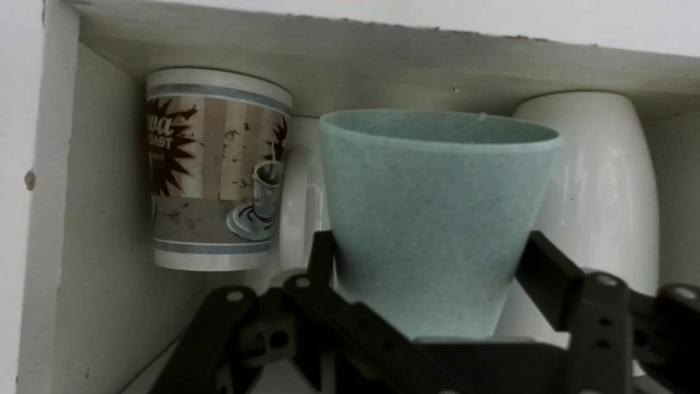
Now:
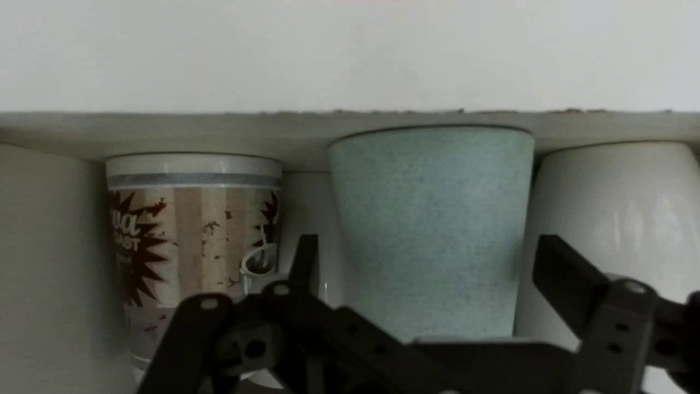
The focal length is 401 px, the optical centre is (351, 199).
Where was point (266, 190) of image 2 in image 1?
[278, 114]
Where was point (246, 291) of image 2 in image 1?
[255, 194]
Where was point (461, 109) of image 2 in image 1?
[437, 27]
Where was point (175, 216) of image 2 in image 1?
[203, 121]
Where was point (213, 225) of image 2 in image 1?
[234, 133]
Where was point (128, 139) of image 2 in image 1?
[176, 44]
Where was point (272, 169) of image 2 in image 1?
[284, 98]
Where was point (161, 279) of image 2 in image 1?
[187, 173]
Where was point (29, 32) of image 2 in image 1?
out of view
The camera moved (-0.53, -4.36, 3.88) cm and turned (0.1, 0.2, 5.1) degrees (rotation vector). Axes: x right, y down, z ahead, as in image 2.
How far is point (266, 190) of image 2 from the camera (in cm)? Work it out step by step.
In image 1: (278, 114)
Lens distortion: small
Without the rotation = (278, 114) rotated by (-0.1, -0.2, -5.1) degrees = (269, 122)
Disparity in y = 122 − 190 = -68 px
Pixels from centre = 122 − 199 = -77 px
Depth = (focal length × move down − pixels from centre × move ahead) ÷ disparity = (401 × (-4.36) − (-77) × 3.88) ÷ (-68) = (-1748.36 − (-298.76)) ÷ (-68) = -1449.6 ÷ (-68) = 21.3 cm
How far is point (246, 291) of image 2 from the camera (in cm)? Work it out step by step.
In image 1: (255, 194)
Lens distortion: small
Without the rotation = (255, 194) rotated by (-0.1, -0.2, -5.1) degrees = (253, 203)
Disparity in y = 203 − 291 = -88 px
Pixels from centre = 203 − 199 = 4 px
Depth = (focal length × move down − pixels from centre × move ahead) ÷ disparity = (401 × (-4.36) − 4 × 3.88) ÷ (-88) = (-1748.36 − 15.52) ÷ (-88) = -1763.88 ÷ (-88) = 20.0 cm
